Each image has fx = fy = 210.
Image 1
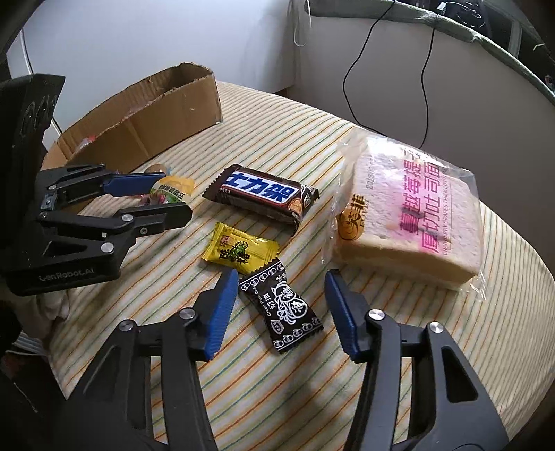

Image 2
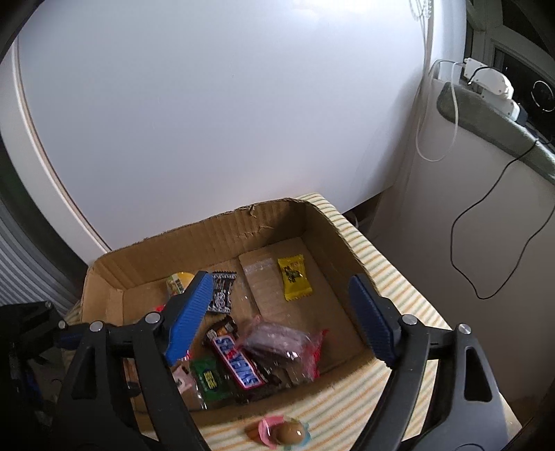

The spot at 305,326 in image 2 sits 18cm from the camera.
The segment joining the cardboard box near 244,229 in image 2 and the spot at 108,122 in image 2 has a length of 18cm.
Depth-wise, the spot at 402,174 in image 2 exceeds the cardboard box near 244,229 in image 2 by 25cm.
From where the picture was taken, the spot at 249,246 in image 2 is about 24cm away.
